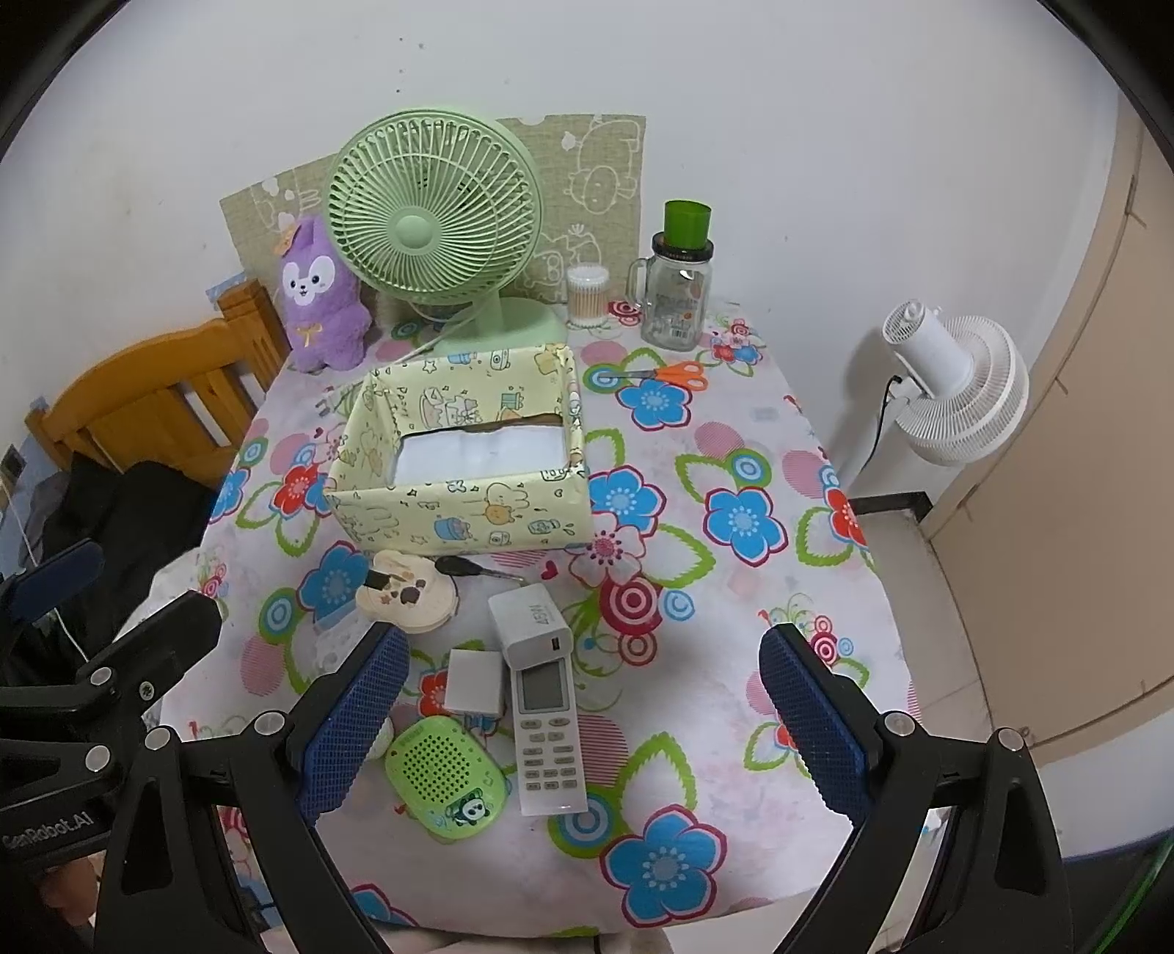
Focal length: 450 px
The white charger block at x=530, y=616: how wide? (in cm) 4.5 cm
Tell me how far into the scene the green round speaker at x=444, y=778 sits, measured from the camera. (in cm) 26.0 cm
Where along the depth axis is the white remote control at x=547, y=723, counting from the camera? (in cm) 27.7 cm
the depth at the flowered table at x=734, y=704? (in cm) 29.5 cm
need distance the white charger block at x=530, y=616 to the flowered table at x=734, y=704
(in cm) 16.3 cm
